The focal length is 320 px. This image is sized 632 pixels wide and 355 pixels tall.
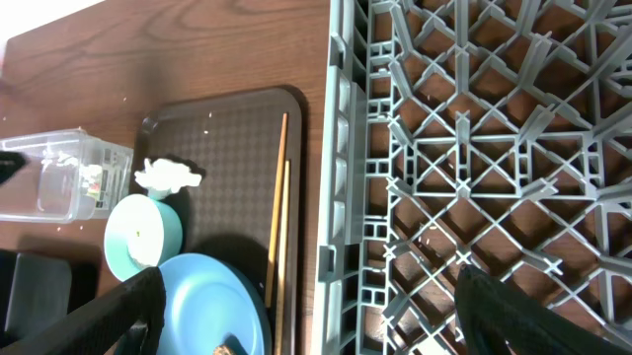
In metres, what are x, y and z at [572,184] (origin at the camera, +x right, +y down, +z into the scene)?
(0.222, 0.008, 0.271)

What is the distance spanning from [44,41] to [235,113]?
24.28 inches

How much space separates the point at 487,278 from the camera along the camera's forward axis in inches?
3.09

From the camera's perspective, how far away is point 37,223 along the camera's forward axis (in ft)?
2.05

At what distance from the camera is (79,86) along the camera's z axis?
63.4 centimetres

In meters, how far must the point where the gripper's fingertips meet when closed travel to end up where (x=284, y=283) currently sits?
0.29

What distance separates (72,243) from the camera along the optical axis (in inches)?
22.29

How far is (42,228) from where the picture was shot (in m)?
0.61

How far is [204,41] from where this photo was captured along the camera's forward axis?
50.1 centimetres

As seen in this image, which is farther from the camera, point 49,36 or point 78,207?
point 49,36

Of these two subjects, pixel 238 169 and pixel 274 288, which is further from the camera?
pixel 238 169

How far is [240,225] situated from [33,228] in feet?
1.66

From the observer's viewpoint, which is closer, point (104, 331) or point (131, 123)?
point (104, 331)

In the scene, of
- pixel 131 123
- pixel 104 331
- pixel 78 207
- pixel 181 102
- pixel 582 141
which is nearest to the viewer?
pixel 104 331

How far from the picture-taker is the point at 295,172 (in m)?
0.39

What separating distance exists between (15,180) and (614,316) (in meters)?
0.98

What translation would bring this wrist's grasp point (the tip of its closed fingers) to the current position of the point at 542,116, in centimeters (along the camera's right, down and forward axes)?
(15.9, -7.6, 12.5)

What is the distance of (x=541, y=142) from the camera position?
0.29 metres

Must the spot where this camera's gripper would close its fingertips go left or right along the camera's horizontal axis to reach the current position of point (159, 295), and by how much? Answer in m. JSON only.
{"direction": "left", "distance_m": 0.039}

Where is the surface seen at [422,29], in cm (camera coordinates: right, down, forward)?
(12.0, -16.2, 35.0)

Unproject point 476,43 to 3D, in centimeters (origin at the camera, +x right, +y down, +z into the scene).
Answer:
(16.7, -13.5, 32.4)

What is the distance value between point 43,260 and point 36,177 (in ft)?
0.62

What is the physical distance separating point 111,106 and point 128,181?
174 millimetres

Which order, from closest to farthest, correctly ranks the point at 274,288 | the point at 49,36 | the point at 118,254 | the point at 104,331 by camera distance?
the point at 104,331, the point at 274,288, the point at 118,254, the point at 49,36

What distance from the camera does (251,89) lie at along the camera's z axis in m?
0.45

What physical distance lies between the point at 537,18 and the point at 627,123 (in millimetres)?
129

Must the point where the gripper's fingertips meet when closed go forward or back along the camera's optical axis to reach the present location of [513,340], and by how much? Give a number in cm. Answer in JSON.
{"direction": "back", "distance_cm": 3.2}
